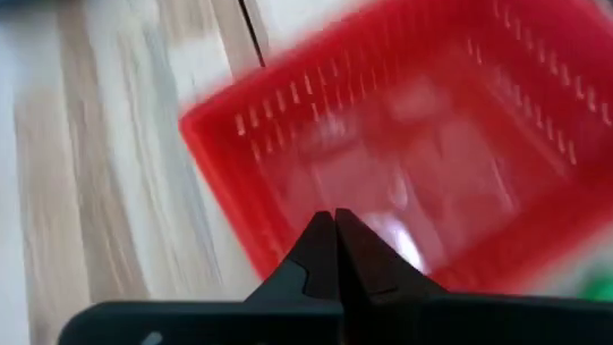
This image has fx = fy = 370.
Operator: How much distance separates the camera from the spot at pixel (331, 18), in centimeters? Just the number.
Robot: 26.0
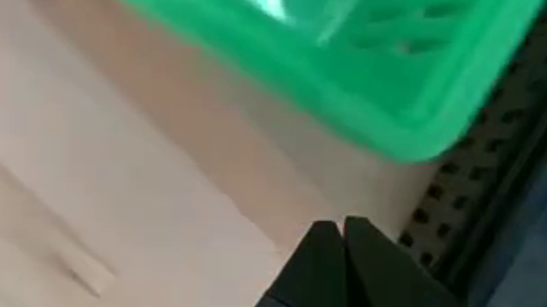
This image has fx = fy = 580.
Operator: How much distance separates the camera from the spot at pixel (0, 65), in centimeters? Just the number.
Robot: 18.3
